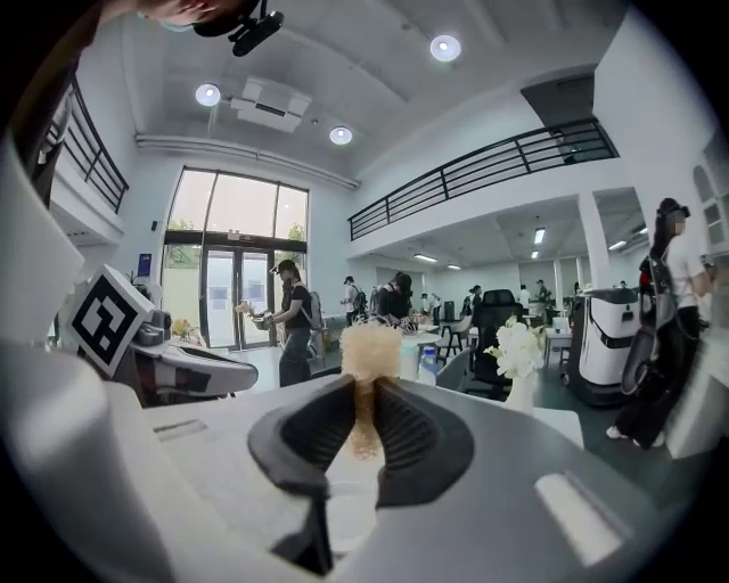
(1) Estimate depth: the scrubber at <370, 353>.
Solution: 0.3 ft
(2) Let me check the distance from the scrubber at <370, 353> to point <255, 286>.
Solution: 15.2 ft
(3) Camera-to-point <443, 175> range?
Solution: 10.4 ft
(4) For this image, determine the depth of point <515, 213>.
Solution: 8.1 ft
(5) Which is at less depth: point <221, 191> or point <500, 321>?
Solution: Point <500, 321>
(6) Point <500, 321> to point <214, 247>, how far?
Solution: 17.7 ft
